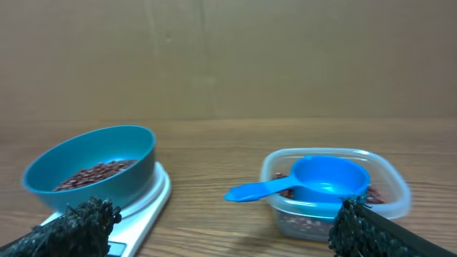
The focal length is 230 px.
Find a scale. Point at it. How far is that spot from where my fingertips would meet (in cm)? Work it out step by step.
Where the fingertips would meet: at (225, 212), depth: about 9.5 cm
Scale: at (140, 213), depth: about 31.9 cm
Ahead = object depth - fingertip depth = 31.9 - 9.5 = 22.4 cm
Right of the fingertips: about -11.9 cm
Down from the fingertips: about 8.4 cm
Straight-line distance = sqrt(ahead^2 + right^2 + down^2) = sqrt(22.4^2 + (-11.9)^2 + 8.4^2) = 26.7 cm
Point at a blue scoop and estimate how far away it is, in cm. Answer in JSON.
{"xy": [327, 178], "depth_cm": 30.9}
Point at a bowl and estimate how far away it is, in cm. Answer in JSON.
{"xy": [118, 143], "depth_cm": 40.6}
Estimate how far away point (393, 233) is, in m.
0.066
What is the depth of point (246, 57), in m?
0.568
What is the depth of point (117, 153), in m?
0.409
